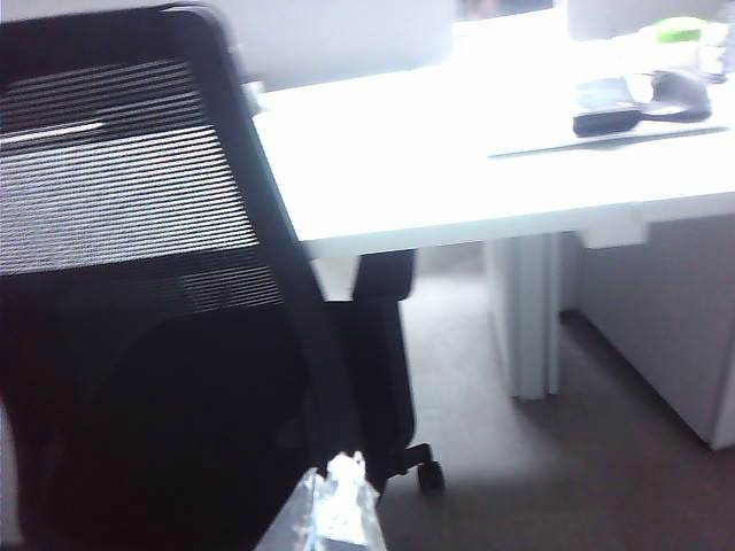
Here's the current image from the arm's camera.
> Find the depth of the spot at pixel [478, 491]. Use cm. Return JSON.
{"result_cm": 115.4}
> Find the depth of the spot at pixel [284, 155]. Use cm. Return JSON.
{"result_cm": 81.3}
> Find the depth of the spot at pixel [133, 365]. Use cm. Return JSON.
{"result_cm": 59.4}
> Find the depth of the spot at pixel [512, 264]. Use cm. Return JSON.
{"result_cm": 116.4}
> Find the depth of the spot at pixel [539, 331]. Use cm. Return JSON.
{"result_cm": 125.9}
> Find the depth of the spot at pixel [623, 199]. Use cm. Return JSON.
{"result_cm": 51.4}
